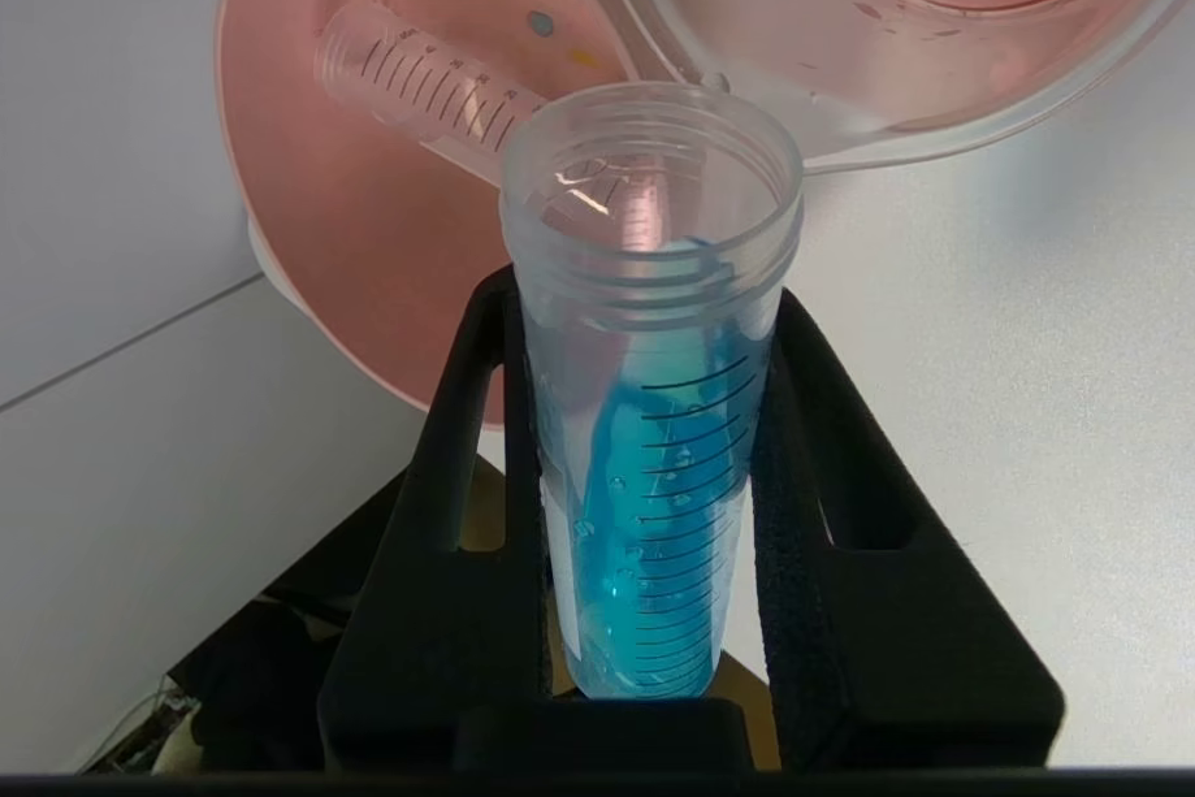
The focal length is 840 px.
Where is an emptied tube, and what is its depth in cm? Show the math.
Position in the image: (397, 73)
Endpoints: (400, 128), (447, 43)
Apparent size = sqrt((447 - 400)^2 + (128 - 43)^2) = 97 px
Real size: about 2.8 cm
Depth = focal length * real size / apparent size = 840 * 2.8 / 97 = 24.2 cm
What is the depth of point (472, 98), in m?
0.23
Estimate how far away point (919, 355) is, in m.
0.25
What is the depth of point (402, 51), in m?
0.24
